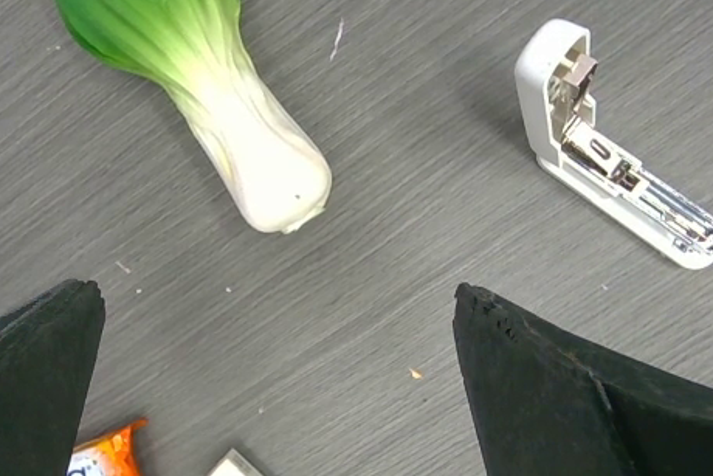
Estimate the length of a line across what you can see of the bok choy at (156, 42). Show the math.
Real span ≈ 7.9 cm
Opposite edges: (108, 64), (239, 5)
Span in pixels = √((239 − 108)² + (64 − 5)²) = 144 px
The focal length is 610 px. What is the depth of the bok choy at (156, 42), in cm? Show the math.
Distance = focal length × real span ÷ span in pixels = 610 × 7.9 ÷ 144 = 33.5 cm
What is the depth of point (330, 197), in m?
0.352
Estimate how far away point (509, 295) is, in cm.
33.6
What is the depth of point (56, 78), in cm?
38.1
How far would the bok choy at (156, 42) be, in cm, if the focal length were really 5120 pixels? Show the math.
Distance = focal length × real span ÷ span in pixels = 5120 × 7.9 ÷ 144 = 280.9 cm
